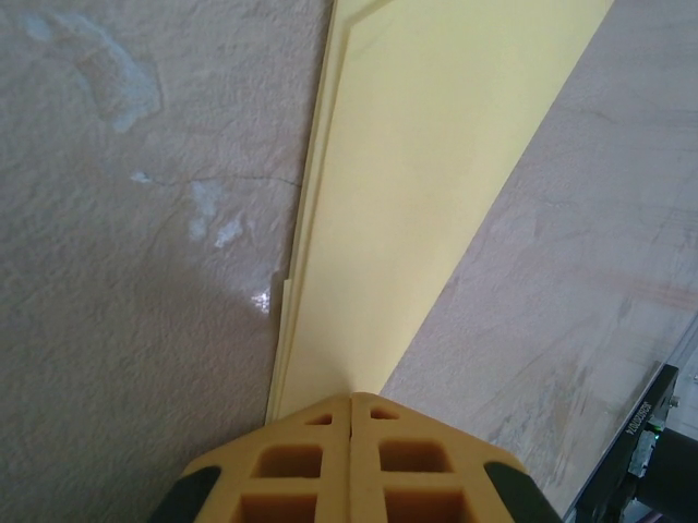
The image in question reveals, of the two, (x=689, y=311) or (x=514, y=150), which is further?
(x=689, y=311)

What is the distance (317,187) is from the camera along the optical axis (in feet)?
0.243

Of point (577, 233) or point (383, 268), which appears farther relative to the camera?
point (577, 233)

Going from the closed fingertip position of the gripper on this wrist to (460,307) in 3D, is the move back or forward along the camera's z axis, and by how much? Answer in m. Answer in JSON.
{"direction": "forward", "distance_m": 0.025}

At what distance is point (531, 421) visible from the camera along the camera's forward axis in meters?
0.181

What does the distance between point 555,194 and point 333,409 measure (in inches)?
4.26

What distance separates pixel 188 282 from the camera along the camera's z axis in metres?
0.064

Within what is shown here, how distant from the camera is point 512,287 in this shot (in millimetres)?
137

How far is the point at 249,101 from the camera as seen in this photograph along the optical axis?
0.063 m

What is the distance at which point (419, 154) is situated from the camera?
89 mm

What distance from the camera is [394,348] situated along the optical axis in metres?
0.100

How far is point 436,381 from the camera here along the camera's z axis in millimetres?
119

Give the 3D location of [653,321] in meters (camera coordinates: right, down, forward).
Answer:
(0.229, 0.047, 0.312)

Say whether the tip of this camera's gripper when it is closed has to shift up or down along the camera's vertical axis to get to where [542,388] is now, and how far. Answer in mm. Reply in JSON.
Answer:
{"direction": "down", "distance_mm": 21}

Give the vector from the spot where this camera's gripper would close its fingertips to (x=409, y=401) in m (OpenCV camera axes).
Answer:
(0.016, 0.004, 0.019)

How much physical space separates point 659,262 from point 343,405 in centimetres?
28.2

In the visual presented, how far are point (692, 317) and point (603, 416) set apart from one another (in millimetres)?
260

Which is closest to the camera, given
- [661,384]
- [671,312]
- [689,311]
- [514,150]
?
[514,150]

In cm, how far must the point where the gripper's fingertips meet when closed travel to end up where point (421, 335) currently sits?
2.8

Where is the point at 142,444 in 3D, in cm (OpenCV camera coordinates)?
(-3.1, 2.8, 6.5)

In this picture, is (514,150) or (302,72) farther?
(514,150)

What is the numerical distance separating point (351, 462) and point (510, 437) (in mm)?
131

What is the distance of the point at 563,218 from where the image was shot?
0.152 metres

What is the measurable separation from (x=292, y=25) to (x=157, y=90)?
24 millimetres

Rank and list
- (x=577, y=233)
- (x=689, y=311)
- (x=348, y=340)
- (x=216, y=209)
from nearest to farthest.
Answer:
(x=216, y=209)
(x=348, y=340)
(x=577, y=233)
(x=689, y=311)

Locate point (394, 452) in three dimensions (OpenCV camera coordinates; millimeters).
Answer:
(8, 33, 72)
